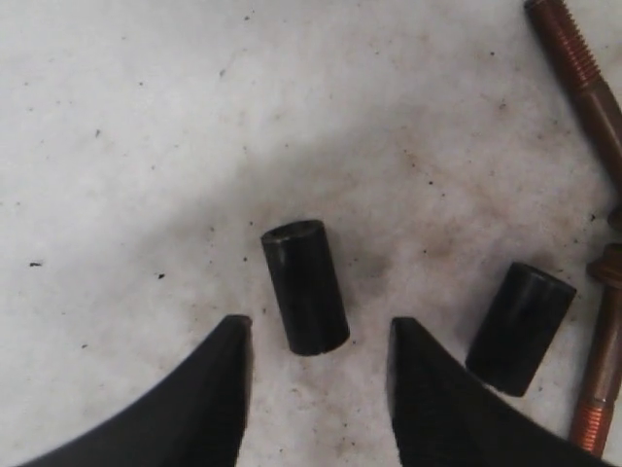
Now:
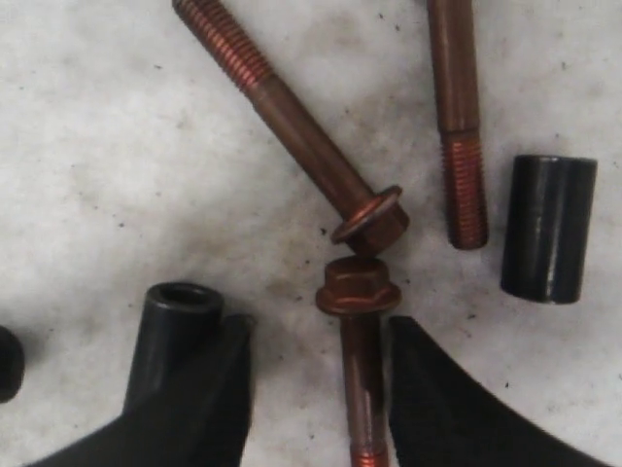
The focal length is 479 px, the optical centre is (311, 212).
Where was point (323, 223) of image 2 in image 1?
[593, 210]
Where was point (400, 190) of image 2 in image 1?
out of view
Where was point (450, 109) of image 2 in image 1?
out of view
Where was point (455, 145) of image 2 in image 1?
out of view
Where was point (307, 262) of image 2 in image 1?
[574, 241]
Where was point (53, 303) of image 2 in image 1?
[358, 239]
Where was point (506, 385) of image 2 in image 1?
out of view
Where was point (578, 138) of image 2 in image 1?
out of view
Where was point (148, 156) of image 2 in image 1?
[464, 128]
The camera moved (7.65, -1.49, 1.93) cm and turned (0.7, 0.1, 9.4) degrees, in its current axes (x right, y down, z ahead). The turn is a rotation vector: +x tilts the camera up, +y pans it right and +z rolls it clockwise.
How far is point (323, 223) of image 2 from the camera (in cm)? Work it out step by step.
Same point in image 1: (593, 210)
Lens distortion: small
Without the rotation = (593, 210) rotated by (-0.7, -0.1, -9.4) degrees = (588, 170)
Shift in x = 588 − 323 = 265 px
Pixels from centre = 588 − 311 = 277 px
Depth = (focal length × move right − pixels from centre × move ahead) / shift = (479 × 7.65 − 277 × 1.93) / 265 = (3664.35 − 534.61) / 265 = 3129.74 / 265 = 11.8 cm
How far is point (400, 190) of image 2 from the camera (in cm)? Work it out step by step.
Same point in image 1: out of view, so can't triangulate
Depth by eye ≈ 11.0 cm
